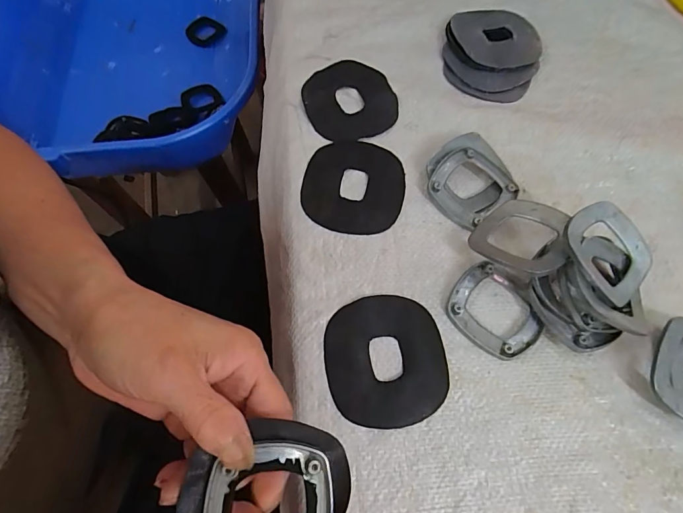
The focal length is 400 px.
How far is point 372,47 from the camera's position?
1.212ft

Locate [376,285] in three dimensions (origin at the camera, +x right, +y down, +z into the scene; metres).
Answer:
(0.025, 0.020, 0.279)

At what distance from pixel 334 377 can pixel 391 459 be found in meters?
0.058

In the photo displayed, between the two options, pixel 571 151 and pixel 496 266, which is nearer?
pixel 496 266

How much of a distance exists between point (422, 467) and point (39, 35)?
882 millimetres

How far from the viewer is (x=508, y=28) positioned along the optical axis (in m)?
0.375

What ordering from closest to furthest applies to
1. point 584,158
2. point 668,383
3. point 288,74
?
point 668,383, point 584,158, point 288,74

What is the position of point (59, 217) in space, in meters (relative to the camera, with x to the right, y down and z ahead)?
(-0.162, -0.022, 0.229)

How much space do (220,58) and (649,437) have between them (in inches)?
29.67

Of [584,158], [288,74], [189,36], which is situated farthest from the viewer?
[189,36]

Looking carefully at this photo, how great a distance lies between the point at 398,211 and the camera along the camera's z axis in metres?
0.304

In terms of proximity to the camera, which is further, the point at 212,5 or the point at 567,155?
the point at 212,5

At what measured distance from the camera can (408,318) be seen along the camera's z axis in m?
0.269

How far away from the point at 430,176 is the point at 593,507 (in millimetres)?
233

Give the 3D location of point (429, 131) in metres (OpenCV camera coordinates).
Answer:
(0.074, -0.106, 0.338)

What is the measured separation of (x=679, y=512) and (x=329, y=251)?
0.260 metres

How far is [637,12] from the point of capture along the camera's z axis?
406 mm

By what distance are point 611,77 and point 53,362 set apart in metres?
0.495

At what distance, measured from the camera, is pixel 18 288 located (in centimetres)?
21.8

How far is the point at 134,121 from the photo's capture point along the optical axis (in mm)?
642

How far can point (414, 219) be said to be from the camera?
0.992 feet

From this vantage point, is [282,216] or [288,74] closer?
[282,216]

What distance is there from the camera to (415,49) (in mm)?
380
